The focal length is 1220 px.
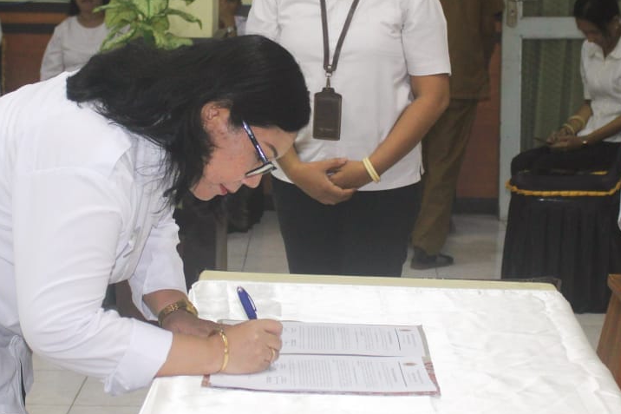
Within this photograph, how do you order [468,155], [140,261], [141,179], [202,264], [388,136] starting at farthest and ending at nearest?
[468,155] > [202,264] > [388,136] > [140,261] > [141,179]

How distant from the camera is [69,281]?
1.48 meters

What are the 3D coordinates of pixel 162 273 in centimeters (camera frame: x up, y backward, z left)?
(-11, -193, 23)

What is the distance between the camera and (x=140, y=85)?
154 centimetres

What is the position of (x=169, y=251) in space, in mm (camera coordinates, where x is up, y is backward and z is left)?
(-70, -1941, 223)

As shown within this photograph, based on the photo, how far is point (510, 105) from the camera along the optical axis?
627cm

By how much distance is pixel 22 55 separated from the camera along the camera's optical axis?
689 centimetres

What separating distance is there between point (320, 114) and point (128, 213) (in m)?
1.41

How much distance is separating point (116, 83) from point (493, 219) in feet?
17.3

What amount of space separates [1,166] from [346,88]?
145 cm

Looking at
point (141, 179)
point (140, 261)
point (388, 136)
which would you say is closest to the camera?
point (141, 179)

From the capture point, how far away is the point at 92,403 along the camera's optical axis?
3.72 meters

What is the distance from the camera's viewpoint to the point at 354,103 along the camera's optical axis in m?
2.91

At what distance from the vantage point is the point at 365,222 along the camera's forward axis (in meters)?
2.93

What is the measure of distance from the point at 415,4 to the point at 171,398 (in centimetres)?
152

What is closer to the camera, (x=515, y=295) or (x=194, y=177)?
(x=194, y=177)

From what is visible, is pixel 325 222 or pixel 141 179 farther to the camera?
pixel 325 222

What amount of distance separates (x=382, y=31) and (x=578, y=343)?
116 cm

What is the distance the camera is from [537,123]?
21.2 feet

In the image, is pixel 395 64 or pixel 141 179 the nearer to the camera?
pixel 141 179

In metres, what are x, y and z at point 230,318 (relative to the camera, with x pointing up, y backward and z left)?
(-0.19, -2.05, 0.13)

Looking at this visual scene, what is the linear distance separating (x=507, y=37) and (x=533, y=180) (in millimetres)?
1731

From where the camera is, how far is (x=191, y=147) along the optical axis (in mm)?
1551
